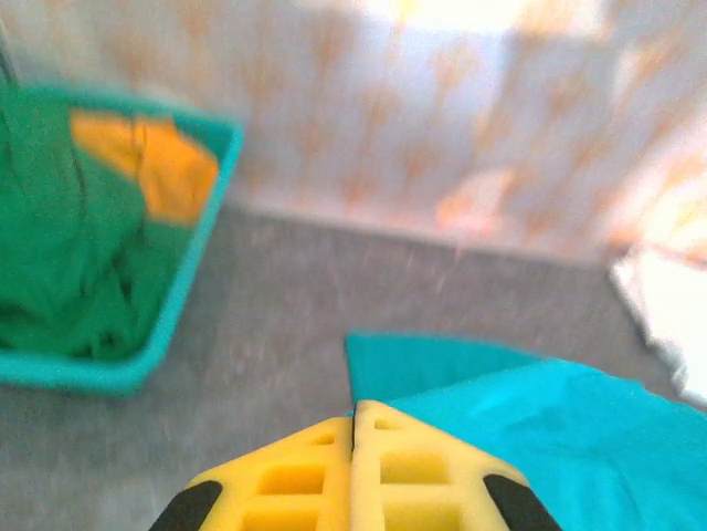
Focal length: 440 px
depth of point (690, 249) 69.0 centimeters
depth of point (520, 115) 52.7 centimeters
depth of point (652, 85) 49.8 centimeters
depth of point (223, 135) 51.7 centimeters
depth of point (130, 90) 51.0 centimeters
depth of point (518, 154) 56.7 centimeters
